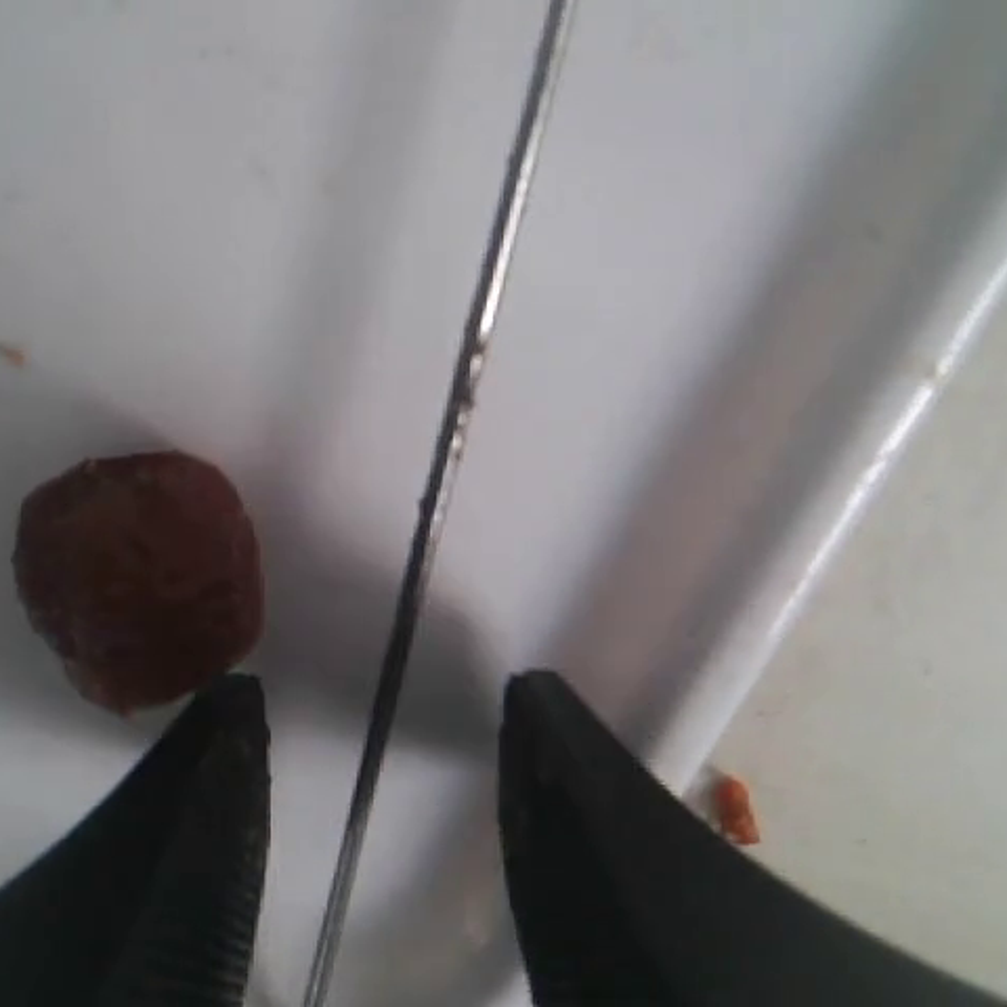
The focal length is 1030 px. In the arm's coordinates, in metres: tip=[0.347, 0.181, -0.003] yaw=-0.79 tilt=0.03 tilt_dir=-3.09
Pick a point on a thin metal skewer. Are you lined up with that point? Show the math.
Thin metal skewer: at (550, 53)
Going straight down, the gripper lands at: (390, 711)
Error right in the picture ≈ 0.014 m
Error up in the picture ≈ 0.075 m
Picture right, in the arm's axes = (cos(yaw), sin(yaw)) = (cos(-0.79), sin(-0.79)) = (0.704, -0.710)
Picture up, in the arm's axes = (-sin(yaw), cos(yaw)) = (0.710, 0.704)
Move = error right * picture right + error up * picture up = 0.014 * (0.704, -0.710) + 0.075 * (0.710, 0.704) = (0.063, 0.043) m
Goal = tip + move = (0.347, 0.181) + (0.063, 0.043) = (0.410, 0.224) m
Length of the move = sqrt(0.063^2 + 0.043^2) = 0.076 m
Lined up (within 0.02 m)? 0.076 >= 0.02, so no
